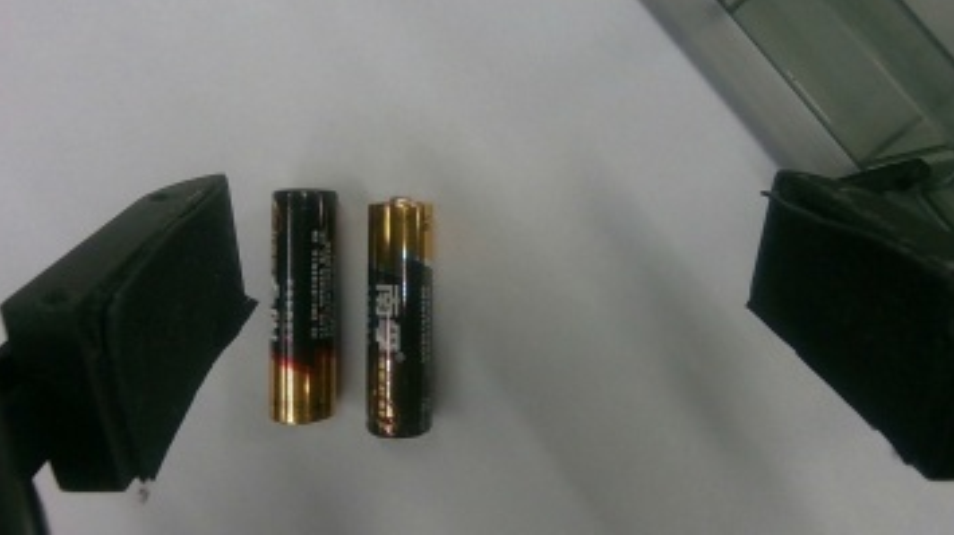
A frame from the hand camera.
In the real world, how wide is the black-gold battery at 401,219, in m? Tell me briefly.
Close to 0.013 m.
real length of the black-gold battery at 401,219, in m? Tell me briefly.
It measures roughly 0.049 m.
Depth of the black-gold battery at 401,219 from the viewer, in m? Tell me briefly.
Its depth is about 0.121 m.
